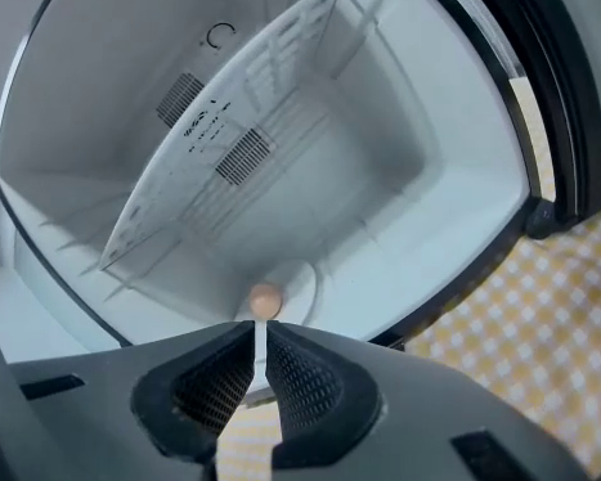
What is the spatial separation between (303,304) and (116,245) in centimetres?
21.3

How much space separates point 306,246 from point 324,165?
13.4 centimetres

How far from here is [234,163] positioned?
0.912ft

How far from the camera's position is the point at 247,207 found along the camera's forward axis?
1.012 ft

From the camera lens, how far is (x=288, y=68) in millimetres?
171

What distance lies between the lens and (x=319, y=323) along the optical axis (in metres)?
0.193

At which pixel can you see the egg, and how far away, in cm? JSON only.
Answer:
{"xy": [264, 300], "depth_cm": 23.0}

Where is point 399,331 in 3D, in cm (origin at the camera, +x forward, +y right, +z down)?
(15.5, 8.5, 7.6)

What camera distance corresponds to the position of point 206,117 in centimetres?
12.5

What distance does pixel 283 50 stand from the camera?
12.5 cm

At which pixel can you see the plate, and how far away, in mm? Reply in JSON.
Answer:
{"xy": [312, 278], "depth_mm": 234}

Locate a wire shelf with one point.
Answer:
(232, 143)

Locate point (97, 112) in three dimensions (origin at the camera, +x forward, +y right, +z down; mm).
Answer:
(142, -272, -179)

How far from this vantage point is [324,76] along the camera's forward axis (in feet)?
0.726

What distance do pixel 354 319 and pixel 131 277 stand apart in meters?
0.251

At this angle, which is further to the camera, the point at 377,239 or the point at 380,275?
the point at 377,239

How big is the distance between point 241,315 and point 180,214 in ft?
0.669

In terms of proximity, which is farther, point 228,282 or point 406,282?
point 228,282

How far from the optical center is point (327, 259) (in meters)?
0.262
